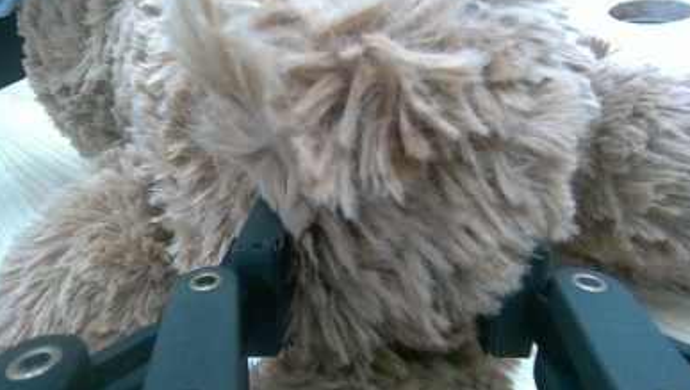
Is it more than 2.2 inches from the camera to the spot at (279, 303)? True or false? True
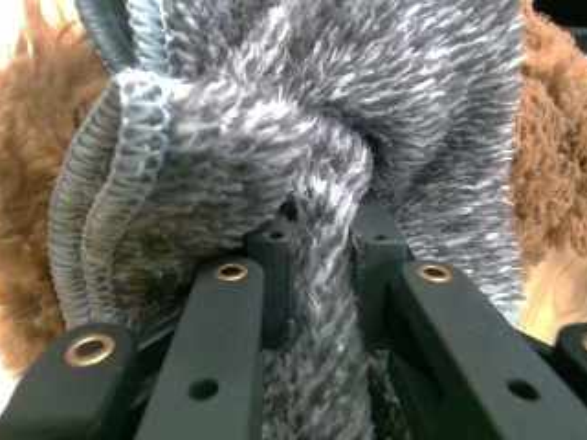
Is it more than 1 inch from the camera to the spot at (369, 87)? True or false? True
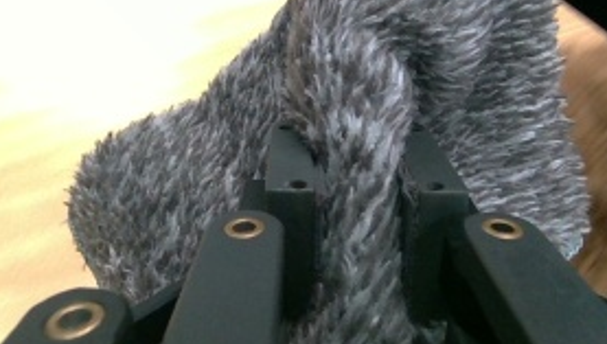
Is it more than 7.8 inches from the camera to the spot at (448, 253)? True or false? False
